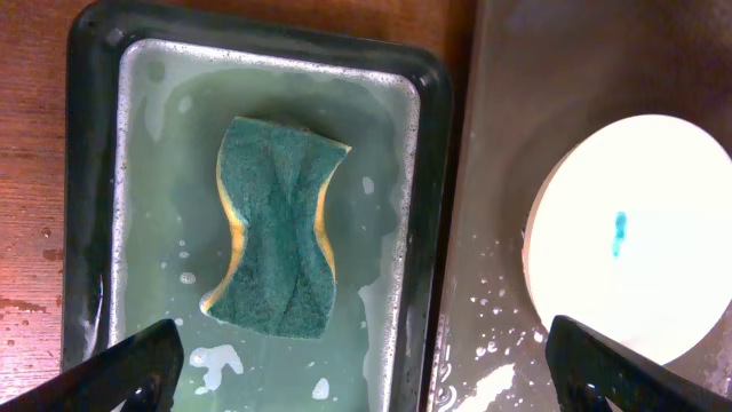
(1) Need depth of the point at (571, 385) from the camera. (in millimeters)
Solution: 84 millimeters or so.
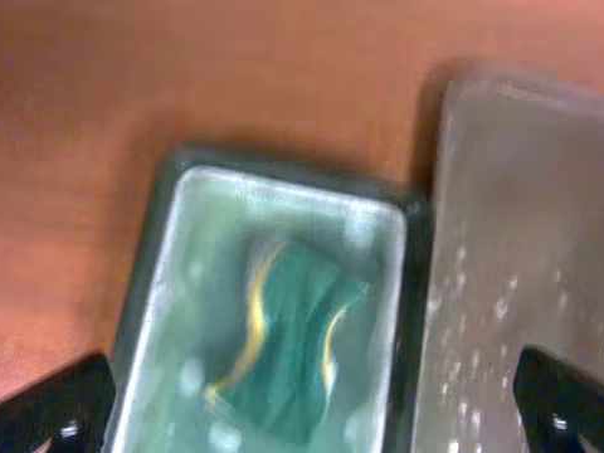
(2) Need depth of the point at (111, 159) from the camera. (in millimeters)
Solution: 301 millimeters or so.
